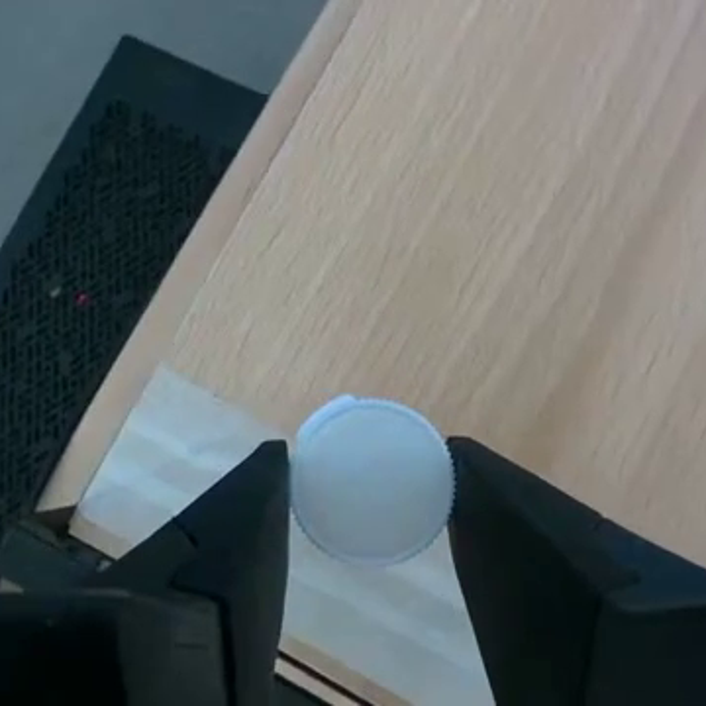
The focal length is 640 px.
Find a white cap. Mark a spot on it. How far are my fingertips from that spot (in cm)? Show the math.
Where the fingertips would meet: at (365, 470), depth: about 11.0 cm
White cap: at (371, 461), depth: about 10.6 cm
Ahead = object depth - fingertip depth = 10.6 - 11.0 = -0.4 cm
Right of the fingertips: about 0.1 cm
Down from the fingertips: about -0.2 cm
Straight-line distance = sqrt(ahead^2 + right^2 + down^2) = sqrt((-0.4)^2 + 0.1^2 + (-0.2)^2) = 0.5 cm
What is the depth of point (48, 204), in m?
0.642
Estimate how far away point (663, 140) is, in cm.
17.0
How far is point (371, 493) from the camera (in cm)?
10.5
